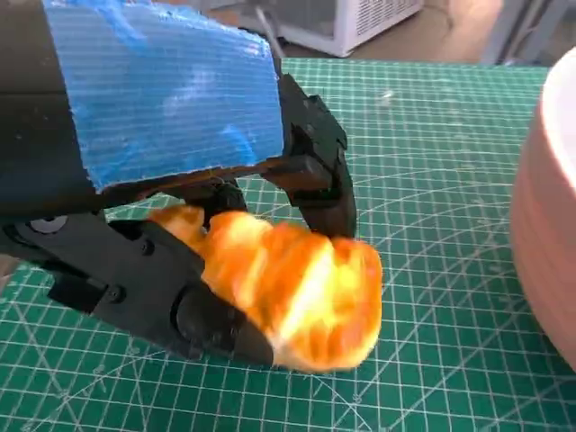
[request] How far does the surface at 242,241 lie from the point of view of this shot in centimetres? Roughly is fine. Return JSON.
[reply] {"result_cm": 14}
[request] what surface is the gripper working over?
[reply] Green cutting mat with grid lines
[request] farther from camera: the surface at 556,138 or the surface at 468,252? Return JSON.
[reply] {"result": "surface at 468,252"}
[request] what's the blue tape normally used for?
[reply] It's for masking or temporarily holding things in place.
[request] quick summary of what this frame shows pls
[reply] A black gripper with blue tape on it is holding a golden-orange, bread-like item over a green gridded mat, with part of a pink rounded container at the right edge.
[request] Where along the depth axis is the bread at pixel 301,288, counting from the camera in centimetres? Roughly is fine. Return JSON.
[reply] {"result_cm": 13}
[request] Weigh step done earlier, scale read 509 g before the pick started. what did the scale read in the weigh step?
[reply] 509 g
